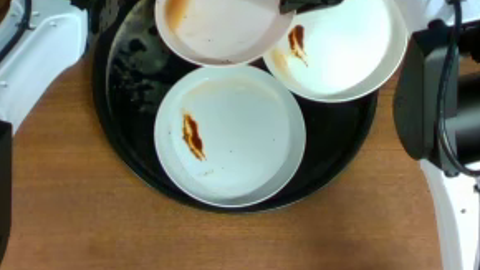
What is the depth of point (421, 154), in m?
0.636
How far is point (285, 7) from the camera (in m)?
0.939
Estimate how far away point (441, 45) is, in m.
0.582
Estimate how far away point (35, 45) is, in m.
0.581
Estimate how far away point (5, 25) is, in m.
0.598
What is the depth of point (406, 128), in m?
0.658
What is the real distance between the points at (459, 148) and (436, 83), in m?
0.074
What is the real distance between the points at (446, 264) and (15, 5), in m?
0.447
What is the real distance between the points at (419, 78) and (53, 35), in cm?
29.4
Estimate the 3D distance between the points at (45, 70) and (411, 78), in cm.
29.7
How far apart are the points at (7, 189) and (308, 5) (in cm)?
51.1
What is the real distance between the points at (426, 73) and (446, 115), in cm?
4.5
